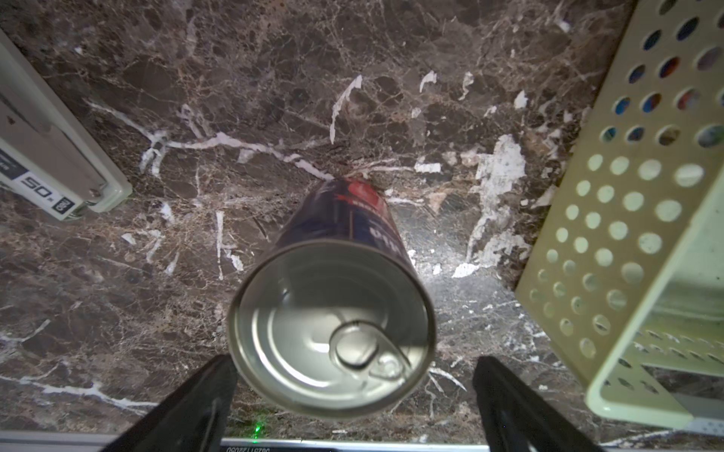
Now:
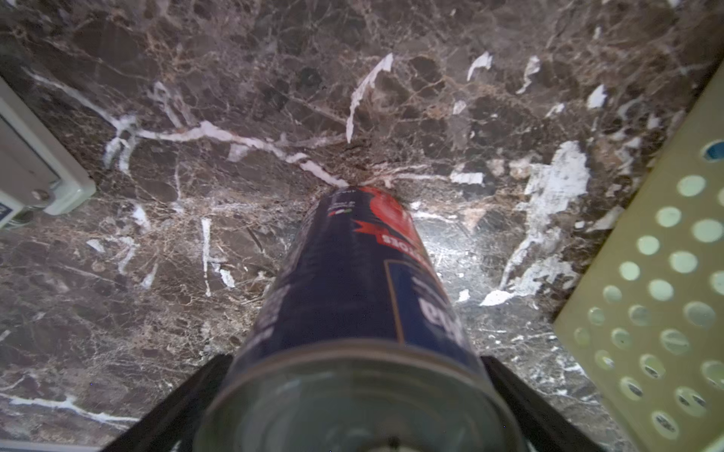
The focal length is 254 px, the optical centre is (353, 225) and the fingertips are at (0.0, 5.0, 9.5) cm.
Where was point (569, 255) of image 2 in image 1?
[520, 229]
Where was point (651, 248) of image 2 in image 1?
[574, 214]
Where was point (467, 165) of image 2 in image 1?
[426, 157]
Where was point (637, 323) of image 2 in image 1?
[568, 274]
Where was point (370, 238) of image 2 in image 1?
[343, 201]
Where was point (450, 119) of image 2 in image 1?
[410, 122]
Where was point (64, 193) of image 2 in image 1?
[109, 193]
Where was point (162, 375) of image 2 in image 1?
[179, 357]
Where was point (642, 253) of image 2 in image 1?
[569, 219]
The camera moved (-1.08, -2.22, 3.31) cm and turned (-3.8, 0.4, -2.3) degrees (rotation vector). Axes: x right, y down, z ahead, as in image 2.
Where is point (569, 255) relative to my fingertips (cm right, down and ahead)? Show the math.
Match in image 1: (520, 229)
Lens distortion: small
Corrected for the turn = (520, 229) rotated by (3.8, -0.4, 2.3) degrees = (518, 219)
Shift in x = 518 − 569 = -51 px
Pixels from centre = 518 − 353 = 165 px
Depth = (focal length × move right − pixels from centre × move ahead) / shift = (254 × (-1.08) − 165 × 3.31) / (-51) = (-274.32 − 546.15) / (-51) = -820.47 / (-51) = 16.1 cm
Right of the camera = (x − centre x) × depth / focal length = (569 − 353) × 16.1 / 254 = 13.7 cm
Down from the camera = (y − centre y) × depth / focal length = (255 − 225) × 16.1 / 254 = 1.9 cm
From the fingertips = (right, down, depth) − fingertips = (13.7, 1.9, 16.1) − (0.0, 5.0, 9.5) = (13.7, -3.1, 6.6) cm
Would closing now pinch that exact spot? no
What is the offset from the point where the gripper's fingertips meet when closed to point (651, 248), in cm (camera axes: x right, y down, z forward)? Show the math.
Match in image 1: (574, 214)
Lens distortion: small
Corrected for the turn = (574, 214) rotated by (3.8, -0.4, 2.3) degrees = (572, 206)
Shift in x = 572 − 651 = -79 px
Pixels from centre = 572 − 353 = 219 px
Depth = (focal length × move right − pixels from centre × move ahead) / shift = (254 × (-1.08) − 219 × 3.31) / (-79) = (-274.32 − 724.89) / (-79) = -999.21 / (-79) = 12.6 cm
Right of the camera = (x − centre x) × depth / focal length = (651 − 353) × 12.6 / 254 = 14.8 cm
Down from the camera = (y − centre y) × depth / focal length = (248 − 225) × 12.6 / 254 = 1.1 cm
From the fingertips = (right, down, depth) − fingertips = (14.8, 1.1, 12.6) − (0.0, 5.0, 9.5) = (14.8, -3.9, 3.1) cm
Would closing now pinch that exact spot? no
